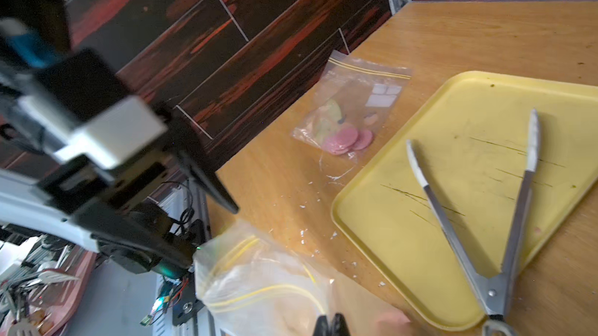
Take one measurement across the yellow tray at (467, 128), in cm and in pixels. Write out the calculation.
Real size ≈ 22.7 cm
Edges: (417, 112), (556, 228)
Size in pixels = √((556 − 417)² + (228 − 112)²) = 181 px
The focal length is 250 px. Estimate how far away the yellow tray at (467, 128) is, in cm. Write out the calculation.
Distance from the camera = focal length × real size ÷ size in pixels = 250 × 22.7 ÷ 181 = 31.4 cm
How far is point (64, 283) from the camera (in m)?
0.60
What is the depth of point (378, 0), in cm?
70.2
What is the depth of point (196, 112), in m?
0.63
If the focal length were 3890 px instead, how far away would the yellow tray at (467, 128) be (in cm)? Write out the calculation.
Distance from the camera = focal length × real size ÷ size in pixels = 3890 × 22.7 ÷ 181 = 487.9 cm
